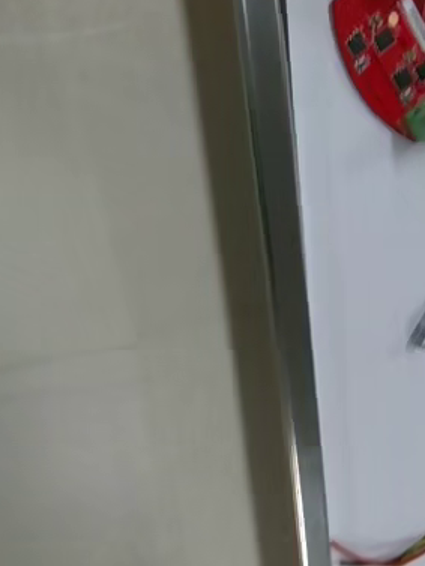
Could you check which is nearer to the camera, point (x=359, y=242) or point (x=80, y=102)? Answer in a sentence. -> Pretty sure it's point (x=80, y=102).
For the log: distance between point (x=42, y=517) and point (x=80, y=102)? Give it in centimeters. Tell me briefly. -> Somewhere around 13.8 centimetres.
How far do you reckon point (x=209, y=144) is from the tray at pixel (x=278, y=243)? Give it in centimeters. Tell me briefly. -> Estimated: 3.8 centimetres.
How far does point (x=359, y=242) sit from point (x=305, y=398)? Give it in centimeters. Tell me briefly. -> roughly 5.9 centimetres
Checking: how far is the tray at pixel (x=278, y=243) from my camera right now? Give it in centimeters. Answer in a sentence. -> It's about 18.9 centimetres away.
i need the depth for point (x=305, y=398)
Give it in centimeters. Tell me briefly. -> 20.7 centimetres or so.
